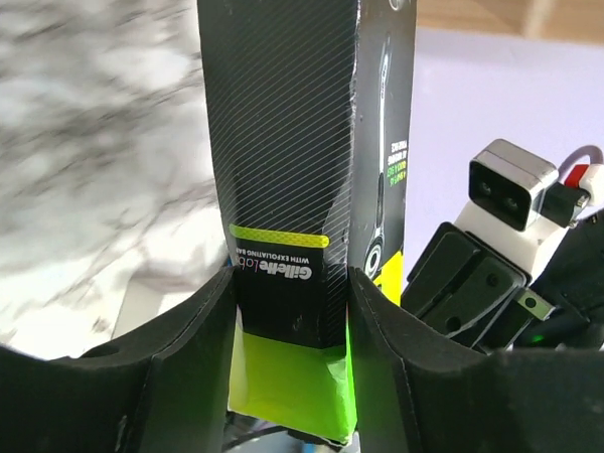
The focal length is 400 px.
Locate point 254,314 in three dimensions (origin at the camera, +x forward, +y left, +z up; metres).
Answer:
(0.144, 0.017, -0.032)

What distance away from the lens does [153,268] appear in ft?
0.972

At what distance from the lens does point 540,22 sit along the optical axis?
382 mm

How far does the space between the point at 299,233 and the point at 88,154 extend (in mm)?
155

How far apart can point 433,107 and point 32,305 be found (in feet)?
1.995

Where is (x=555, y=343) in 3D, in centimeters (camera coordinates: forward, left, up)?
(28.8, -19.0, -8.8)

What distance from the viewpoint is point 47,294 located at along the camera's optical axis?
22.3 cm

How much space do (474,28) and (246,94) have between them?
38.4 cm

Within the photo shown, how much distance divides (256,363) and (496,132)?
596 mm

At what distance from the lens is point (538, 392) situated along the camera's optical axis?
3.1 centimetres

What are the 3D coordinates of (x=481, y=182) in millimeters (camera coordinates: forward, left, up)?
(229, -106, 26)

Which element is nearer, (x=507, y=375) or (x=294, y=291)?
(x=507, y=375)

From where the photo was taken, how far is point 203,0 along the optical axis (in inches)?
4.67

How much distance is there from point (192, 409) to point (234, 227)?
6.5cm

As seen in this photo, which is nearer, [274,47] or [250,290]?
[274,47]

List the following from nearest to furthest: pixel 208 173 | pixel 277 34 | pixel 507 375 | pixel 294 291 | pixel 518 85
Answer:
pixel 507 375 < pixel 277 34 < pixel 294 291 < pixel 208 173 < pixel 518 85

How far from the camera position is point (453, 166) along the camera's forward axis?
64.7 cm

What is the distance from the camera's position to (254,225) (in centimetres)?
13.6

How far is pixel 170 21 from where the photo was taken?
0.247m

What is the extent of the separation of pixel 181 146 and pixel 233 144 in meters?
0.172

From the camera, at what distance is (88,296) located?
9.80 inches

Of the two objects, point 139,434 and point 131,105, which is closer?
point 139,434

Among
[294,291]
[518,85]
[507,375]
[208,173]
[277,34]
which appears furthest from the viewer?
[518,85]
